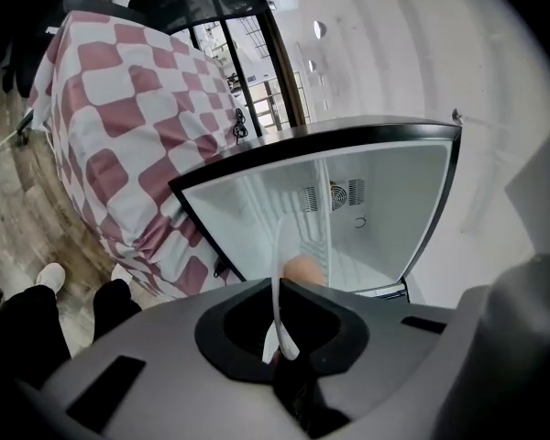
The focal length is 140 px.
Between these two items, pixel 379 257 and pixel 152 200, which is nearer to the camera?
pixel 152 200

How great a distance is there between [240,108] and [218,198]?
0.549 m

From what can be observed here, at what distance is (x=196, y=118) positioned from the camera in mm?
284

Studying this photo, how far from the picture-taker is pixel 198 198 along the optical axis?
0.739 feet

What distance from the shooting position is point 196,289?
0.249m

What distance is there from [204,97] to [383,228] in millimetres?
668

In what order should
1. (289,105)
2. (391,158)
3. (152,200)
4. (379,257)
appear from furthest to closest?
(289,105), (379,257), (391,158), (152,200)

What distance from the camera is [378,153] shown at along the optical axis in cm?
27.5

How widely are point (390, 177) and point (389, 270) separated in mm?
262

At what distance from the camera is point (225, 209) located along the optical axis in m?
0.296

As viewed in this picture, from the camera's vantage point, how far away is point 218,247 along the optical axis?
287 millimetres

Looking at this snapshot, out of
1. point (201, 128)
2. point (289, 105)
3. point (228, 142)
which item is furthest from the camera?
point (289, 105)

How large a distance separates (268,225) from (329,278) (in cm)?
26.8

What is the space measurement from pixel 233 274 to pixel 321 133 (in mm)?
388

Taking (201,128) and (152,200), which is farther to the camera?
(201,128)

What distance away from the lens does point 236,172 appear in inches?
6.67

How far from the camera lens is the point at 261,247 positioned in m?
0.454

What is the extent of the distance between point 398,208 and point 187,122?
540mm

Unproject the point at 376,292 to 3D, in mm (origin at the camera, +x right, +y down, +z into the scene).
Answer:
(275, 203, 305)

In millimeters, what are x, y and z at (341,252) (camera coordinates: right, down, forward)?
(224, 112, 437)

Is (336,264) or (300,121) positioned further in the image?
(300,121)

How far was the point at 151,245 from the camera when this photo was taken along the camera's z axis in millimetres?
177

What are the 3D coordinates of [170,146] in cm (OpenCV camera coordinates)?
(-21.2, -14.6, 21.7)
